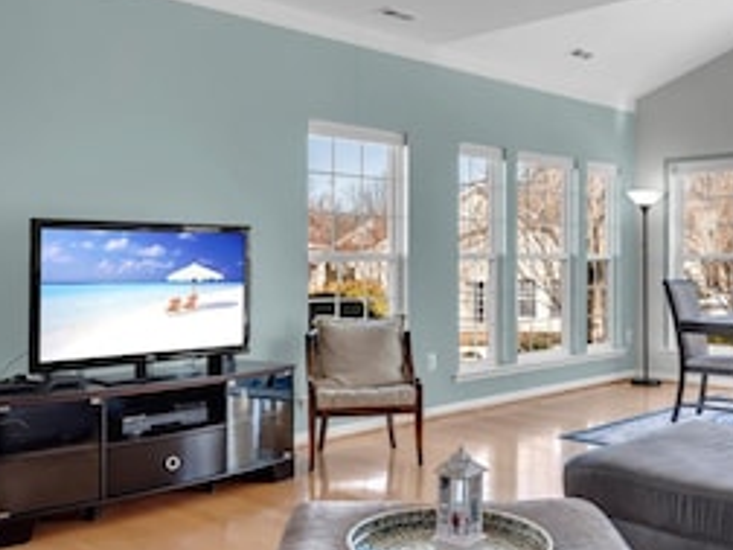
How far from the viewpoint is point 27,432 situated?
11.8 feet

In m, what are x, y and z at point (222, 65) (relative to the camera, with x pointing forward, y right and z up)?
(4.65, -0.76, 1.15)

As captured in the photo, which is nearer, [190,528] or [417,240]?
[190,528]

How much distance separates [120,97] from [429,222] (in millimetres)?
2271

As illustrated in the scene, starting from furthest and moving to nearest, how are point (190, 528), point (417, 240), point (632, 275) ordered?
point (632, 275) → point (417, 240) → point (190, 528)

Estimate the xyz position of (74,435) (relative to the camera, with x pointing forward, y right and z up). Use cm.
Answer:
(370, -121, -67)

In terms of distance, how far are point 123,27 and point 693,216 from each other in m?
5.08

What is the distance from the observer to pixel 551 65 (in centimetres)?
638

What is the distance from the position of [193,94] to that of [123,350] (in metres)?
1.43

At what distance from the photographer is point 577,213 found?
22.7 feet

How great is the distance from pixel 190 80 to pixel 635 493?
3.13 meters

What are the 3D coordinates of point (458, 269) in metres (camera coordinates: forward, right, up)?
(6.00, 0.69, 0.05)

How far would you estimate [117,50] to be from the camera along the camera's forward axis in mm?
4258

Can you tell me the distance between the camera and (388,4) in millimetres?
4687

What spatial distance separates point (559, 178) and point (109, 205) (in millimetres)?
3898

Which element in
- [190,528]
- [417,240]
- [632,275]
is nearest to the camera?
[190,528]

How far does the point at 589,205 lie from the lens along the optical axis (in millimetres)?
7040

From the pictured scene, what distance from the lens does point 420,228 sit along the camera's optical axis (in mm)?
5690

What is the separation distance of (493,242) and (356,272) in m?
1.34

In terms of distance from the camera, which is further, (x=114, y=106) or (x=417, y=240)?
(x=417, y=240)

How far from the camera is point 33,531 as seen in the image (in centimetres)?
364

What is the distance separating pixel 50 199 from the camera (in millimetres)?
4069
